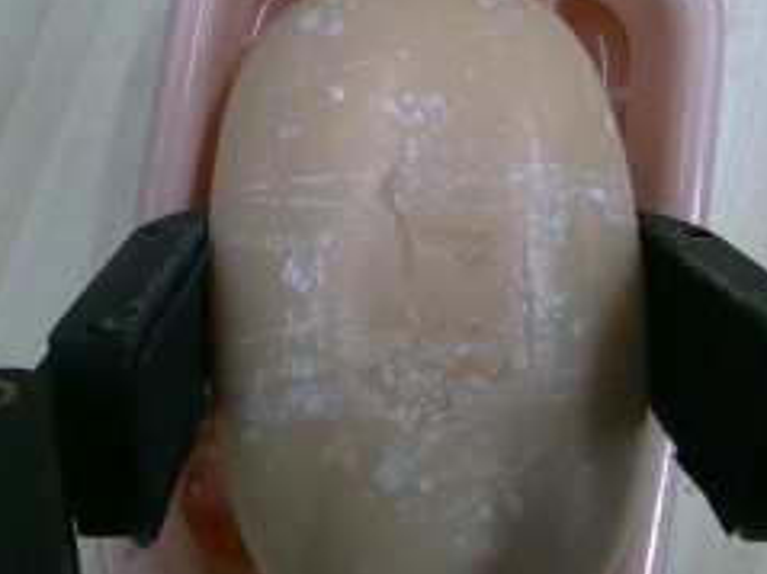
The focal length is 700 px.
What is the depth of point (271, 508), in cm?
7.7
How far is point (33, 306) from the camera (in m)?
0.138
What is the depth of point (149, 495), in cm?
6.9
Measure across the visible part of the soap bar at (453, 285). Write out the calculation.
True size ≈ 5.1 cm
Opposite edges: (213, 285), (640, 285)
Size in pixels = 640 - 213 = 427 px
